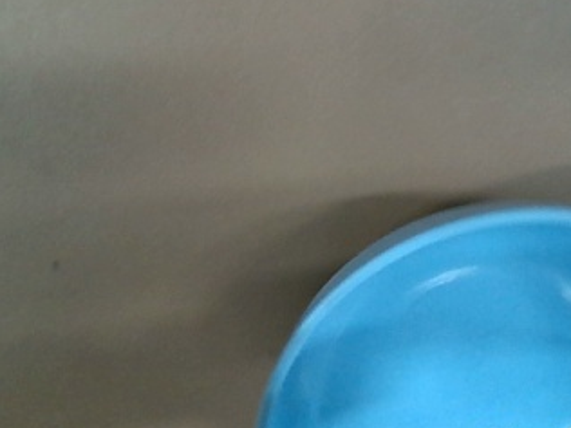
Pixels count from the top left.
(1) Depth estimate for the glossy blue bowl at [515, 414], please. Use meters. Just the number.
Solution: 0.230
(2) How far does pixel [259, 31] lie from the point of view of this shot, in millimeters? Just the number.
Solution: 201
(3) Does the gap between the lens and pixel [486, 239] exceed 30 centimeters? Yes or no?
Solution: no
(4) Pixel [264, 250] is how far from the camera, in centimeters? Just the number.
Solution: 22.1
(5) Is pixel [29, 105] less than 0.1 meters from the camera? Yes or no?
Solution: no
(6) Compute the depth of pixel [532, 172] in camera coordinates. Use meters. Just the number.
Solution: 0.213
